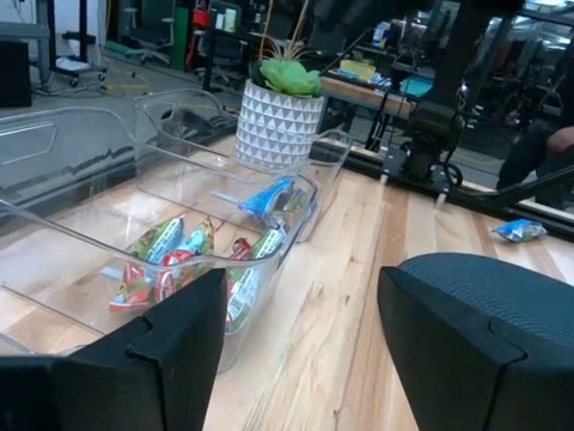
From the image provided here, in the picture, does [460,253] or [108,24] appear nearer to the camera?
[460,253]

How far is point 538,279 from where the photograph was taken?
1.689 feet

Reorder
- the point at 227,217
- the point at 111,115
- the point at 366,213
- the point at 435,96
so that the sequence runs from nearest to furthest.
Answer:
1. the point at 111,115
2. the point at 227,217
3. the point at 366,213
4. the point at 435,96

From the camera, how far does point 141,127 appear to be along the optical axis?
18.58 inches

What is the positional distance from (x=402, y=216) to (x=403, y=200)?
7.1 cm

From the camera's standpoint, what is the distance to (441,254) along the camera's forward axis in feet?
1.686

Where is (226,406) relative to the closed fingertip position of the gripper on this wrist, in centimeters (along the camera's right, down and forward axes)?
(-4.5, 10.5, 14.0)

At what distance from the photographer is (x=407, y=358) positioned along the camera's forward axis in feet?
0.292

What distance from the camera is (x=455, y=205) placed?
718 mm

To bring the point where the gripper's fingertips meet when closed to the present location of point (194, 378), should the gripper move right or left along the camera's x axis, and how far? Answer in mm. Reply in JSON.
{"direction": "left", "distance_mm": 24}

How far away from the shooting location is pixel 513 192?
0.695 metres

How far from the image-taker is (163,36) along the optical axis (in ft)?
16.118

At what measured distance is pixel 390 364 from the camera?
1.052 ft

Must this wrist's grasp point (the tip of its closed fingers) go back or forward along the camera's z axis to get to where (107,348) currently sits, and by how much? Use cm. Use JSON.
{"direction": "back", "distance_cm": 4.9}

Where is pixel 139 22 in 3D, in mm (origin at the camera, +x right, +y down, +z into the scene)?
(-1905, -2489, 4902)

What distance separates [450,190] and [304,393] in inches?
21.73

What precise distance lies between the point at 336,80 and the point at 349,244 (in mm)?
1709

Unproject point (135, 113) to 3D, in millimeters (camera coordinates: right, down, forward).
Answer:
(-187, -126, 470)

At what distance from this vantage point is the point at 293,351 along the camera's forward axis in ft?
1.009

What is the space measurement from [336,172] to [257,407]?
482 mm

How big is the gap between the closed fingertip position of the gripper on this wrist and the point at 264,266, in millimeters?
136

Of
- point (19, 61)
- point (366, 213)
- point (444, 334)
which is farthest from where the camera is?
point (19, 61)

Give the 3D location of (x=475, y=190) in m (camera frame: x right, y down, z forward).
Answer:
(0.357, -0.046, 0.749)

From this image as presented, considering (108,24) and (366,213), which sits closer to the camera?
(366,213)

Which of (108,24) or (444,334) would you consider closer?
(444,334)

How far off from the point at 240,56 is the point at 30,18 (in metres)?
2.199

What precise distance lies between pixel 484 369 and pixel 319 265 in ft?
1.208
